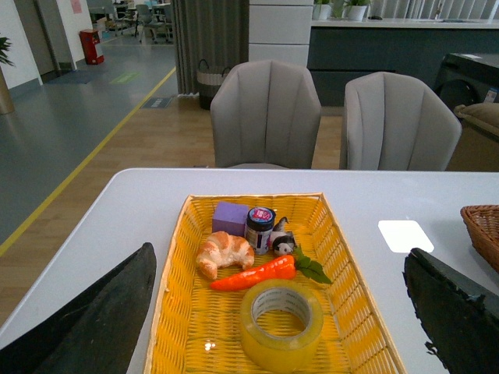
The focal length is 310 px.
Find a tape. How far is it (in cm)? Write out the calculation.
Pixel: (281, 354)
Edges: (241, 326), (322, 326)
Span in the image = 322 - 241 = 81 px
True span: about 10.0 cm
Depth = focal length * true span / span in the image = 310 * 10.0 / 81 = 38.3 cm
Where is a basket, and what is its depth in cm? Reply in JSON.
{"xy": [195, 315], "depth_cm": 44.5}
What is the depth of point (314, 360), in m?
0.398
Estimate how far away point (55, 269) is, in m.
0.541
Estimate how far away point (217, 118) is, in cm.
122.6
